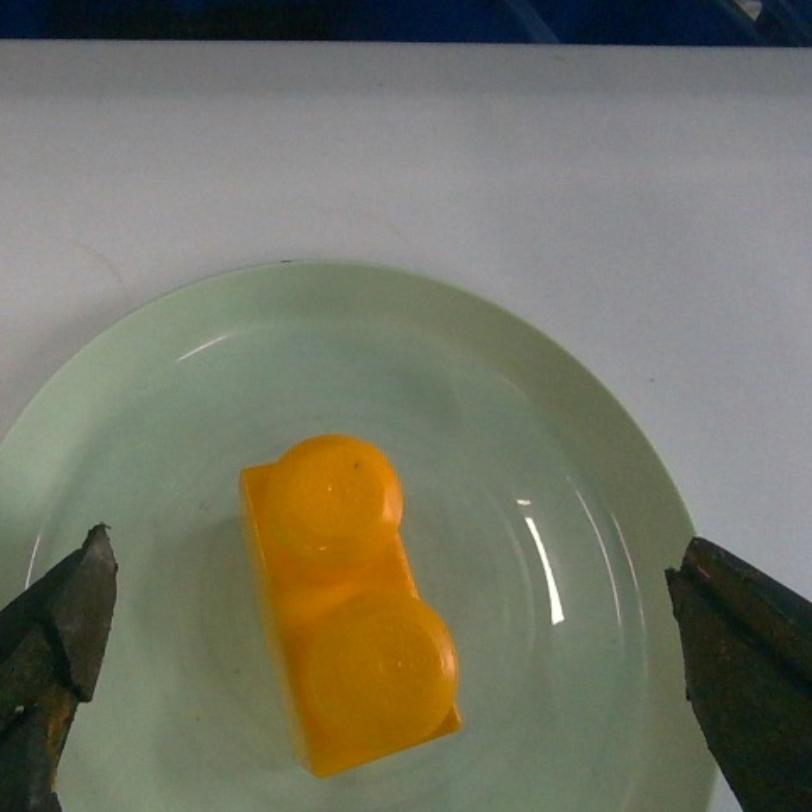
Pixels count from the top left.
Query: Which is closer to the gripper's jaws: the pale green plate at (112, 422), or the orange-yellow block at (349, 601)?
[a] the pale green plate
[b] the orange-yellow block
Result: b
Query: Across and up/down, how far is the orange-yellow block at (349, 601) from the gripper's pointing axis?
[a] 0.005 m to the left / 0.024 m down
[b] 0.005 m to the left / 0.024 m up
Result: a
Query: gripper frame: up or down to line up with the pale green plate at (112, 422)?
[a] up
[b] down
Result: b
